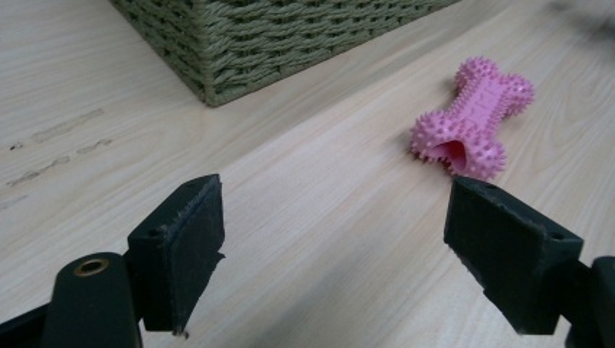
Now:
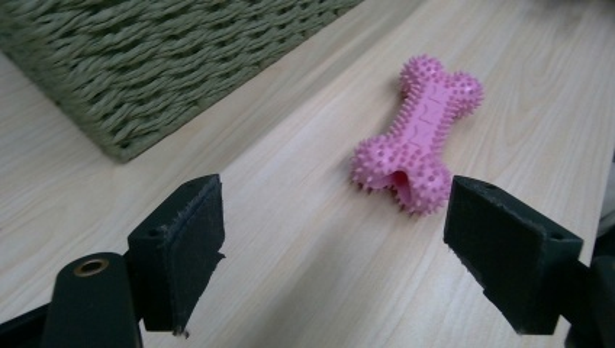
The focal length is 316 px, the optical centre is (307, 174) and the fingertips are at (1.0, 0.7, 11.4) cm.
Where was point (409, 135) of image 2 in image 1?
[467, 114]
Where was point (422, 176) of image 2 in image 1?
[479, 145]
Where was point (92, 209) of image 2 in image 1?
[184, 137]
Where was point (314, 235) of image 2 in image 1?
[372, 188]
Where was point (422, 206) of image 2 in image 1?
[476, 172]
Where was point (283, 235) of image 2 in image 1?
[344, 184]
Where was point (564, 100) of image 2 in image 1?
[610, 119]
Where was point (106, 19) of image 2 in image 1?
out of view
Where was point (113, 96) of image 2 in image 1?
[225, 42]
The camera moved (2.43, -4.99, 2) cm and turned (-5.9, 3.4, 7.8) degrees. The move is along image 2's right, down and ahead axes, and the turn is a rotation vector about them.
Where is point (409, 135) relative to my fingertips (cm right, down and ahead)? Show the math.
Match in image 1: (467, 114)
Lens distortion: small
Corrected for the turn = (467, 114) rotated by (5.9, -3.4, -7.8) degrees = (437, 62)
Parallax in y = 62 - 135 = -73 px
Pixels from centre = 62 - 174 = -112 px
Depth = (focal length · move down - pixels from centre · move ahead) / parallax = (316 · (-4.99) - (-112) · 2) / (-73) = (-1576.84 - (-224)) / (-73) = -1352.84 / (-73) = 18.5 cm
Right of the camera = (x - centre x) · depth / focal length = (409 - 307) · 18.5 / 316 = 6.0 cm
Down from the camera = (y - centre y) · depth / focal length = (135 - 174) · 18.5 / 316 = -2.3 cm
Offset = (right, down, depth) - fingertips = (6.0, -2.3, 18.5) - (1.0, 0.7, 11.4) = (5.0, -3.0, 7.1) cm
Between the fingers? no
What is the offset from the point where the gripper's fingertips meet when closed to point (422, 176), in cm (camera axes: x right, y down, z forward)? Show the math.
Match in image 1: (479, 145)
Lens distortion: small
Corrected for the turn = (479, 145) rotated by (5.9, -3.4, -7.8) degrees = (451, 91)
Parallax in y = 91 - 176 = -85 px
Pixels from centre = 91 - 174 = -83 px
Depth = (focal length · move down - pixels from centre · move ahead) / parallax = (316 · (-4.99) - (-83) · 2) / (-85) = (-1576.84 - (-166)) / (-85) = -1410.84 / (-85) = 16.6 cm
Right of the camera = (x - centre x) · depth / focal length = (422 - 307) · 16.6 / 316 = 6.0 cm
Down from the camera = (y - centre y) · depth / focal length = (176 - 174) · 16.6 / 316 = 0.1 cm
Offset = (right, down, depth) - fingertips = (6.0, 0.1, 16.6) - (1.0, 0.7, 11.4) = (5.0, -0.6, 5.2) cm
Between the fingers? no
